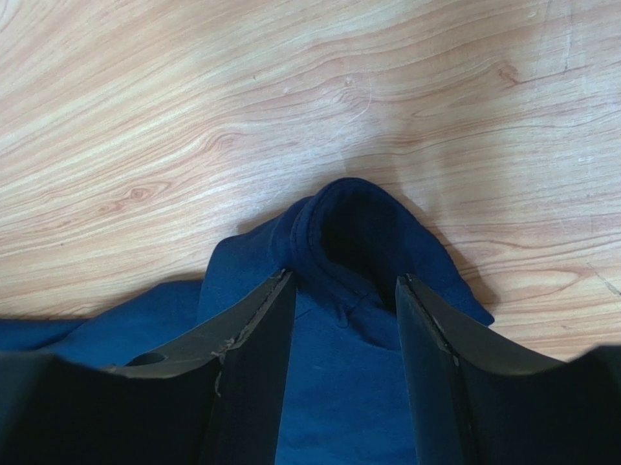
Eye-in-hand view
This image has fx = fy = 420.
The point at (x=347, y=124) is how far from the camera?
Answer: around 156 mm
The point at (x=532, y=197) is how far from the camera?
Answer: around 142 mm
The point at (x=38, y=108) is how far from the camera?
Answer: around 211 mm
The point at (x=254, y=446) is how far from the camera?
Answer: around 93 mm
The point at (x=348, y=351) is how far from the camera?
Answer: around 197 mm
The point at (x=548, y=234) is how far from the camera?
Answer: around 146 mm
